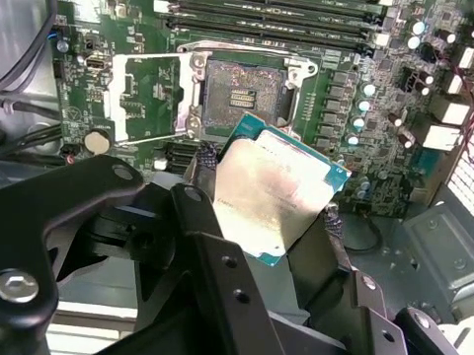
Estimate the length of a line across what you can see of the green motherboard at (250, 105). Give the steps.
Real size ≈ 28.6 cm
Opposite edges: (61, 105), (430, 105)
Size in pixels = 430 − 61 = 369 px
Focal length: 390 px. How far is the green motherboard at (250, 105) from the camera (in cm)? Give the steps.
Depth = focal length × real size / size in pixels = 390 × 28.6 / 369 = 30.2 cm
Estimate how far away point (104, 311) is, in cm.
22.3
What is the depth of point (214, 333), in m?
0.072
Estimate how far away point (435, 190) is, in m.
0.309
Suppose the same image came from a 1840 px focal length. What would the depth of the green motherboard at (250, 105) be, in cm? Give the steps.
Depth = focal length × real size / size in pixels = 1840 × 28.6 / 369 = 142.6 cm
